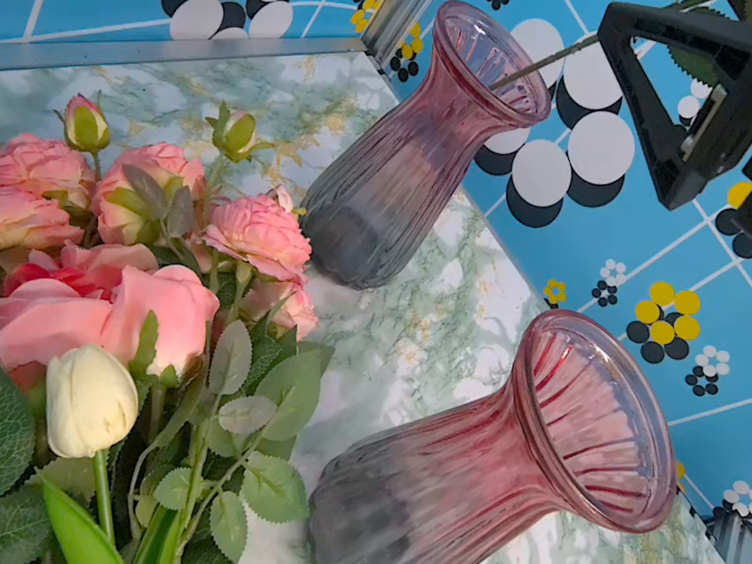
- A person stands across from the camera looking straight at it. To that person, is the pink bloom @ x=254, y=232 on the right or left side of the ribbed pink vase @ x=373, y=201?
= right
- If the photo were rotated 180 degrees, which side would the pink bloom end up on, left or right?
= right
